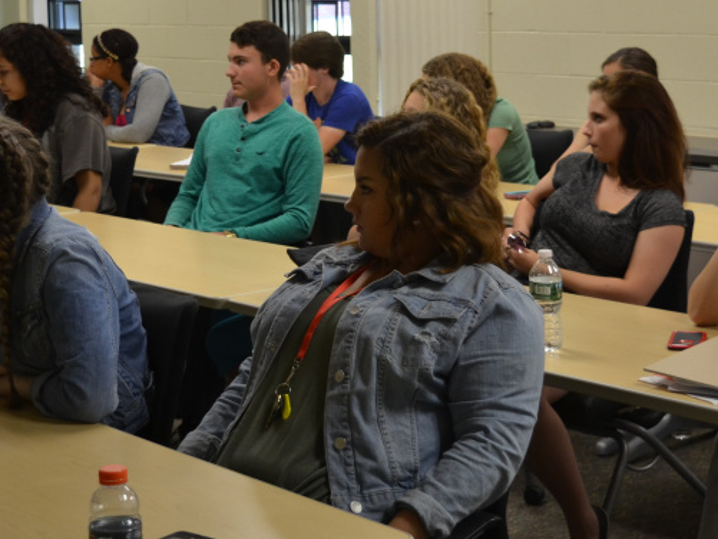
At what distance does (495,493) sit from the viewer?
6.48 feet

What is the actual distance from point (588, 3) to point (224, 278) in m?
3.61

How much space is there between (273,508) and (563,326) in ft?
3.72

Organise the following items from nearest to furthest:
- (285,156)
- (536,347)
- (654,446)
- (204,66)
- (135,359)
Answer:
(536,347), (135,359), (654,446), (285,156), (204,66)

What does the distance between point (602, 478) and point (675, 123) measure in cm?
118

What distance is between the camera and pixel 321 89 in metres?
5.93

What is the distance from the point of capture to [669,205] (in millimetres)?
3167

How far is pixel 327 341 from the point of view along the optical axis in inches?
83.1

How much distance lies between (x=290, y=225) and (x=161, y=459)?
6.97ft

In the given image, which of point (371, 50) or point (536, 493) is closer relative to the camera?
point (536, 493)

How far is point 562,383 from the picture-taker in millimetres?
2435

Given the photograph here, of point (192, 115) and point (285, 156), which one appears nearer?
point (285, 156)

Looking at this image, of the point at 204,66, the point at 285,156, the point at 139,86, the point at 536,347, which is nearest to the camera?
the point at 536,347

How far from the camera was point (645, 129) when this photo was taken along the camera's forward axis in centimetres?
318

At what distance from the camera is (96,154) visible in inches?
183

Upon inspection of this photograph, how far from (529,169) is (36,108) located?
6.32 feet

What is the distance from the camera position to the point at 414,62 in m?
7.25

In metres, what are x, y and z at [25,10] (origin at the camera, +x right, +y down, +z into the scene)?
(-2.53, -1.96, 9.84)

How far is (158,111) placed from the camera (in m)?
6.45

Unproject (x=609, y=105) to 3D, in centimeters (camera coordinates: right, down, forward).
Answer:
(63, -41, 323)

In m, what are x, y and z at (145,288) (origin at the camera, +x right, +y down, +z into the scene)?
(-0.42, 0.04, 2.61)

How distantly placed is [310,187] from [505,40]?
2.90 meters

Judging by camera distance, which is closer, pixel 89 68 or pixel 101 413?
pixel 101 413
